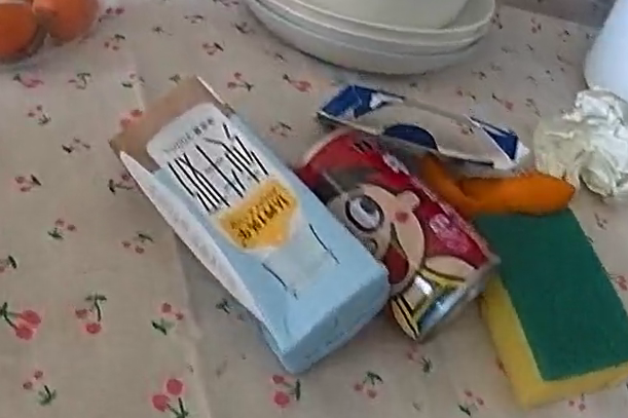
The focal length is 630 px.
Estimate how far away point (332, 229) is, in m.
0.22
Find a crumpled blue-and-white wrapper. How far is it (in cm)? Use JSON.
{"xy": [415, 121], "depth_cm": 28.3}
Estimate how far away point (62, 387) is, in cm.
22.2
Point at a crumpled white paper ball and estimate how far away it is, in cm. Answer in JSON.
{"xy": [591, 141], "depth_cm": 34.5}
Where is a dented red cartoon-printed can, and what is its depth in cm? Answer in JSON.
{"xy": [409, 238], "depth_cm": 24.0}
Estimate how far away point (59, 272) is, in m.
0.25
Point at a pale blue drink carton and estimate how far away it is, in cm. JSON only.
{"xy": [261, 227], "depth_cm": 23.0}
